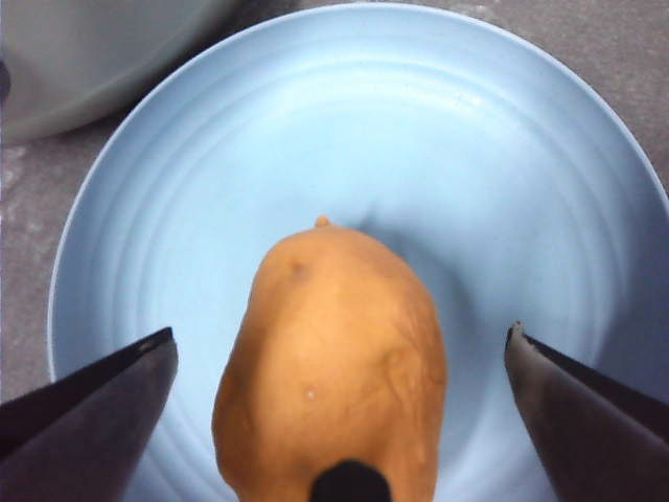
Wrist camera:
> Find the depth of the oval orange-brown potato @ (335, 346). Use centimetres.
11.3 cm
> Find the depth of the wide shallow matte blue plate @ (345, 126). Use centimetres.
18.4 cm
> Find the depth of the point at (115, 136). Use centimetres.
17.3 cm
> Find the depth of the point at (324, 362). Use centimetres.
11.2 cm
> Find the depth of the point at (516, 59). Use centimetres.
16.3 cm
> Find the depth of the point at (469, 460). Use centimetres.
15.2 cm
